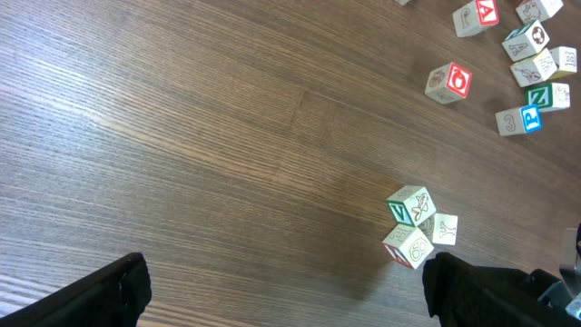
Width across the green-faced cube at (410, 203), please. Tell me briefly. The span of the green-faced cube at (410, 203) from edge to edge is 1.6 inches.
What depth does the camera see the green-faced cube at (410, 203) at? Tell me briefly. The estimated depth of the green-faced cube at (410, 203) from the camera is 11.1 inches.
